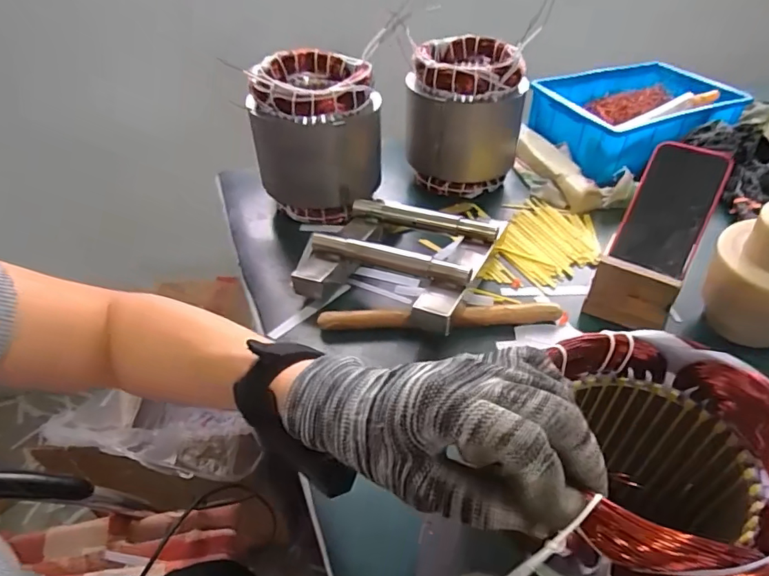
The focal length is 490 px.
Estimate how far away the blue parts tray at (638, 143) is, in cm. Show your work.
Edges: (530, 129), (749, 94)
Physical size: about 35.0 cm
Size in the image = sqrt((749 - 530)^2 + (129 - 94)^2) = 222 px
Distance from the camera = focal length * physical size / size in the image = 490 * 35.0 / 222 = 77.3 cm
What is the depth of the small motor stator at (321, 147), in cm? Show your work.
Edges: (313, 49), (313, 223)
Physical size: about 21.9 cm
Size in the image = 223 - 49 = 174 px
Distance from the camera = focal length * physical size / size in the image = 490 * 21.9 / 174 = 61.7 cm
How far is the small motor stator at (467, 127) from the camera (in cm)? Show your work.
Edges: (466, 35), (466, 198)
Physical size: about 22.5 cm
Size in the image = 198 - 35 = 163 px
Distance from the camera = focal length * physical size / size in the image = 490 * 22.5 / 163 = 67.6 cm
